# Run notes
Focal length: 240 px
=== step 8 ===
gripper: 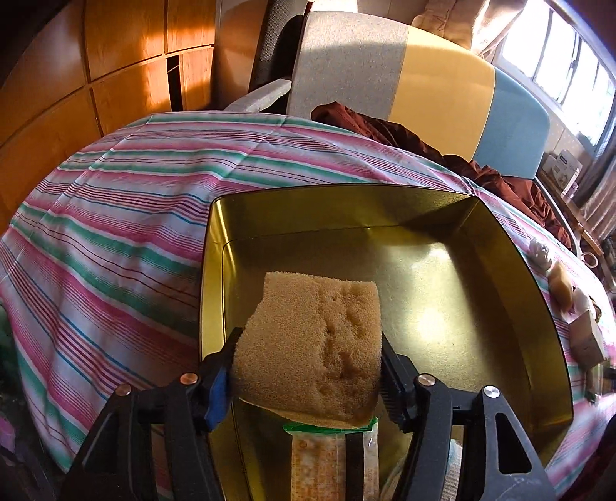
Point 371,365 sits 3.3 in from the camera.
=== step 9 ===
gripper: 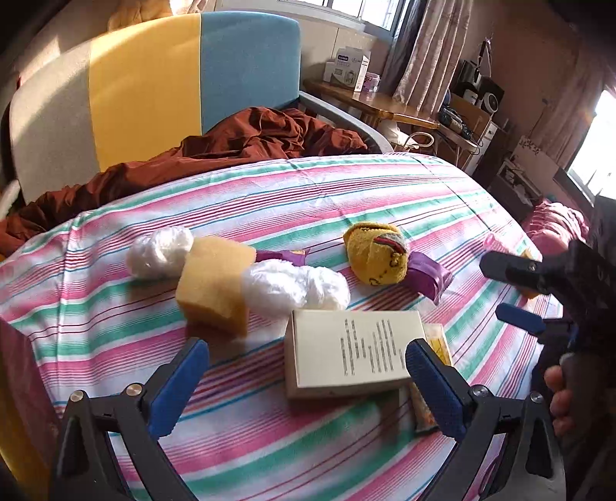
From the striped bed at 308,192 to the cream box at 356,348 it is 9.1 in.
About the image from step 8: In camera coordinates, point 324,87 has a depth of 26.3 in.
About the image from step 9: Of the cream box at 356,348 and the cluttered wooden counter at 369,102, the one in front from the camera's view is the cream box.
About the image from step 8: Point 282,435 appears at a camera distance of 4.7 in.
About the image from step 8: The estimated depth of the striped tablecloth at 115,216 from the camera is 8.2 in.
